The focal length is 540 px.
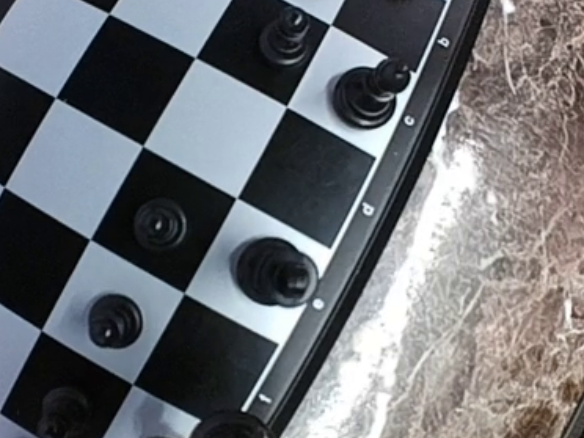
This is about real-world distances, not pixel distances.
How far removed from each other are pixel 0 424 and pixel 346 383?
0.11m

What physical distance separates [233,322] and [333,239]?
38mm

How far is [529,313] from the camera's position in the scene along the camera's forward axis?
189 millimetres

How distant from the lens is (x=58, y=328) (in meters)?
0.15

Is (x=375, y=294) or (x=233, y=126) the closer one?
(x=233, y=126)

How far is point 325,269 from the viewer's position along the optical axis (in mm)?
160

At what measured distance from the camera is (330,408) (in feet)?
0.57

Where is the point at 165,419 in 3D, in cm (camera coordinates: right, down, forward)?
(-3.6, 6.0, 15.0)

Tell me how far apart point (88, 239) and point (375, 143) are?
0.09 meters

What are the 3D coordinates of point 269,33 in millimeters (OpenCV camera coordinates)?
(-6, -55, 153)

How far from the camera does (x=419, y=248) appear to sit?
0.598 feet

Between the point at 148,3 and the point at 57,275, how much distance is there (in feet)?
0.29

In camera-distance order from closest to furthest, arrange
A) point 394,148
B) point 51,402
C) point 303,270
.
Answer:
point 303,270 → point 51,402 → point 394,148

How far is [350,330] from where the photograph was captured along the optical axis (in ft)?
0.58

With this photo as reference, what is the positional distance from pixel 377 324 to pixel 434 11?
10.7cm

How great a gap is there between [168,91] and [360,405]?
120 mm

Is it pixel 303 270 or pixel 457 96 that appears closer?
pixel 303 270

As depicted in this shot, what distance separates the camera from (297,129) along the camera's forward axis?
160 mm

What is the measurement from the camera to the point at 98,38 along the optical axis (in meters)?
0.15

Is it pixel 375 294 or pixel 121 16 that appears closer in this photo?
pixel 121 16

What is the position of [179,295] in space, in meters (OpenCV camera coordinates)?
(-0.032, 0.022, 0.152)

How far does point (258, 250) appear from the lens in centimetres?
14.9

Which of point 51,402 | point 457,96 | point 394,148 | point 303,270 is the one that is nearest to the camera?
point 303,270
